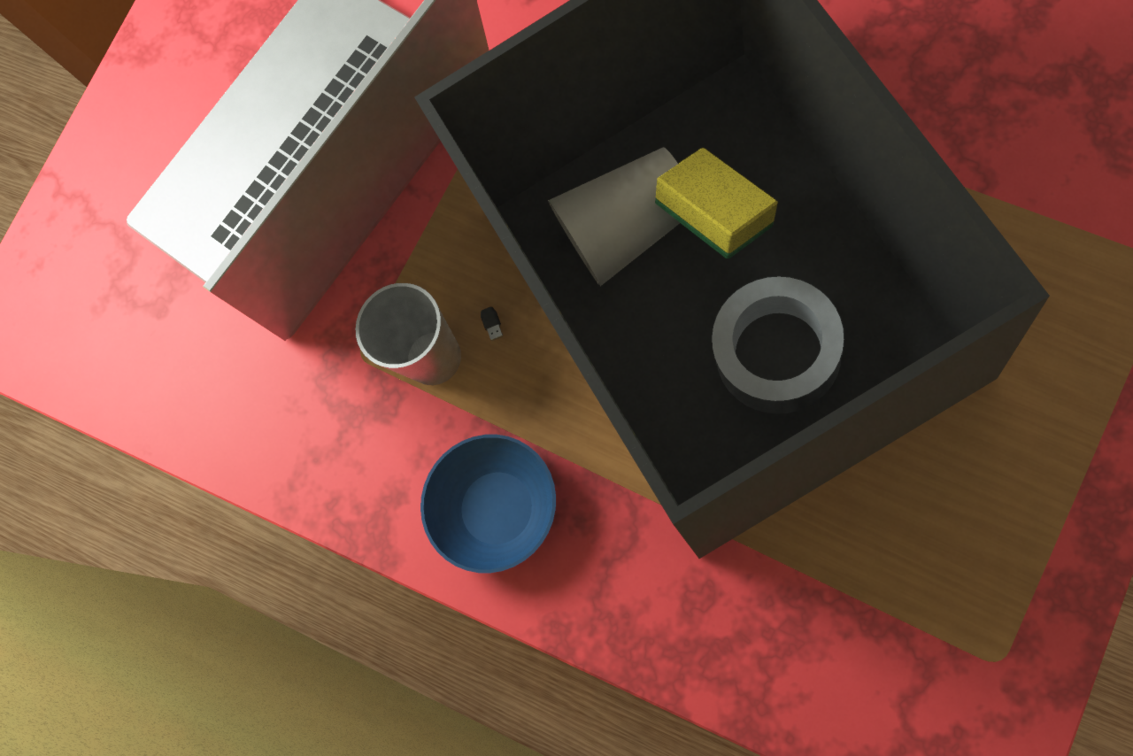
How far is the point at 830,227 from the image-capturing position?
1.053 meters

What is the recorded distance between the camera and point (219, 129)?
3.936 ft

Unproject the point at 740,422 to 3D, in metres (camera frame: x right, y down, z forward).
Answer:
(0.154, 0.040, 1.023)

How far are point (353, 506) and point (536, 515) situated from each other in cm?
17.8

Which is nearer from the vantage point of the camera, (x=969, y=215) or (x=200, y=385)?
(x=969, y=215)

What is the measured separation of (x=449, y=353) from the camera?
1.043 meters

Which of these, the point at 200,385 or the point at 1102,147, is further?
the point at 200,385

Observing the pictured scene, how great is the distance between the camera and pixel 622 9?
948 mm

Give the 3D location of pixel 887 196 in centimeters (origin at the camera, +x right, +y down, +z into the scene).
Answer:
(26.6, -15.1, 95.6)

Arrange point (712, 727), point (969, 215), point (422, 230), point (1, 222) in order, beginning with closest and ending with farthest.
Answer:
point (969, 215) → point (712, 727) → point (422, 230) → point (1, 222)

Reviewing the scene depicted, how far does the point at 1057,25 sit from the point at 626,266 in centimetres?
45.5

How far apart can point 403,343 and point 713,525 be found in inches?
14.33

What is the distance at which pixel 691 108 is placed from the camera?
3.645 feet

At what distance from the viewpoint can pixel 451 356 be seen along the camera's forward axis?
105.5 cm

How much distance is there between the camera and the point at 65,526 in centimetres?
201.0

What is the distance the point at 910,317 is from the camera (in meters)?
1.018

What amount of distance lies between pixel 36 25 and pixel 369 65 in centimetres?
108.5
